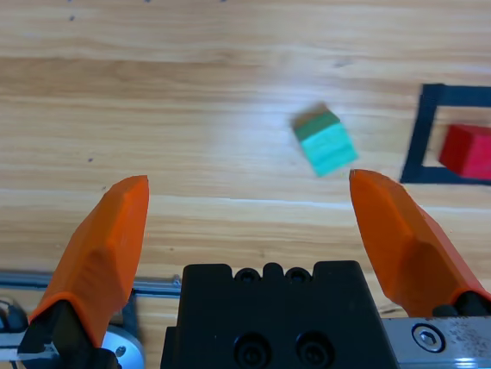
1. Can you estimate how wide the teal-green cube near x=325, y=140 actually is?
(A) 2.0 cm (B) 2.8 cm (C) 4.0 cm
(C) 4.0 cm
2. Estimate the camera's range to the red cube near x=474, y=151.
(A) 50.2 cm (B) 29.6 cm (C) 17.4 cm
(B) 29.6 cm
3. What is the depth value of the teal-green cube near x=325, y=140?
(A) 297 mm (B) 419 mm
(A) 297 mm
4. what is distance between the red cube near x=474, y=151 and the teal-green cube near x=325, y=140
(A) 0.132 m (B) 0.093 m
(A) 0.132 m
